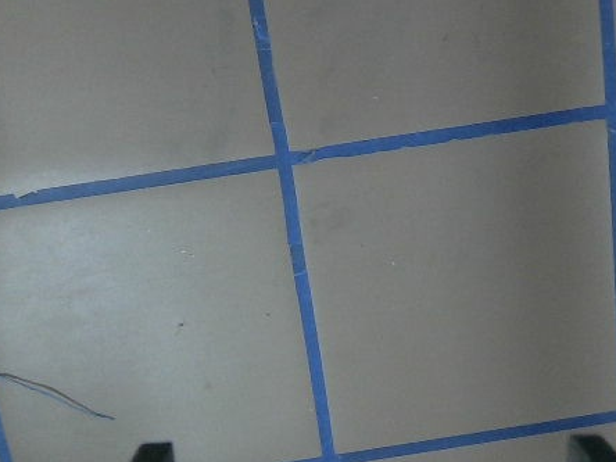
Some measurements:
**Report the depth value at the spot at (271, 3).
A: 0.434 m B: 0.872 m**
A: 0.434 m

**camera to the spot at (125, 262) distance pls
A: 0.214 m B: 0.470 m**
B: 0.470 m

**So how far away from us is the spot at (24, 408) in this picture?
A: 0.342 m B: 0.492 m**
B: 0.492 m

**How far is the spot at (108, 267) from the spot at (125, 262)? Answer in metres.**
0.013 m

